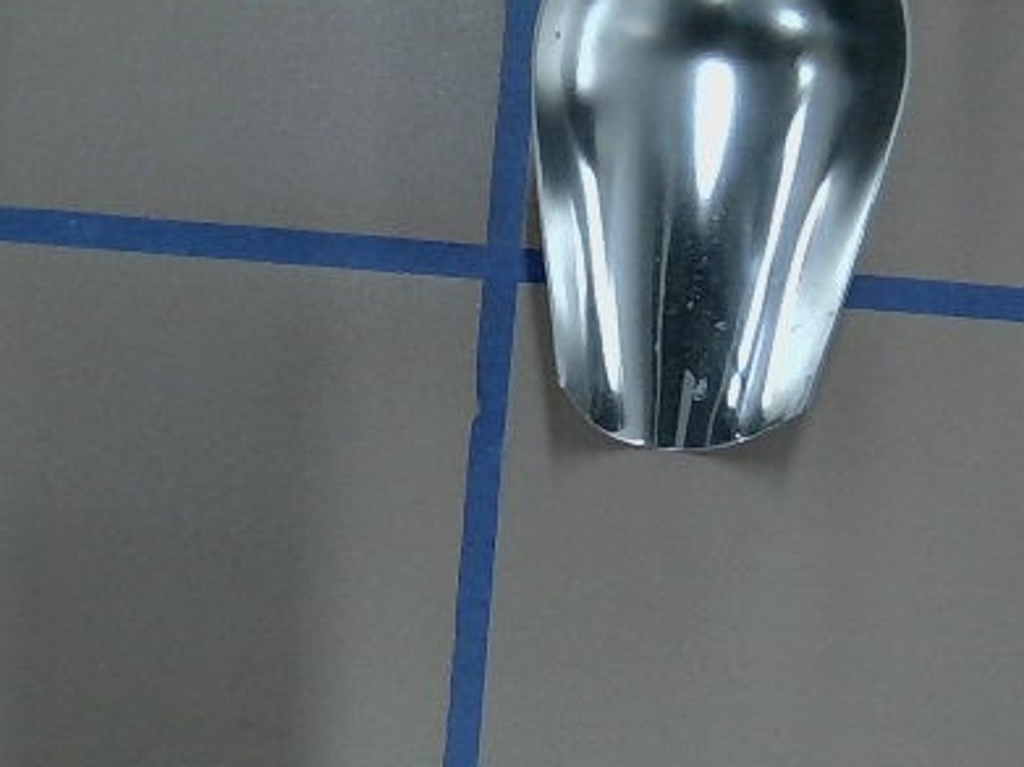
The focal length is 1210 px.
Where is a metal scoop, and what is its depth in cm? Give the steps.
Position in the image: (716, 64)
Edge pixels: (540, 187), (878, 187)
Apparent span = 878 − 540 = 338 px
Real span ≈ 8.9 cm
Depth = focal length × real span / apparent span = 1210 × 8.9 / 338 = 31.9 cm
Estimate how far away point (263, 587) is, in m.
0.35
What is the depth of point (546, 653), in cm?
34.9
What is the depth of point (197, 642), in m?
0.35
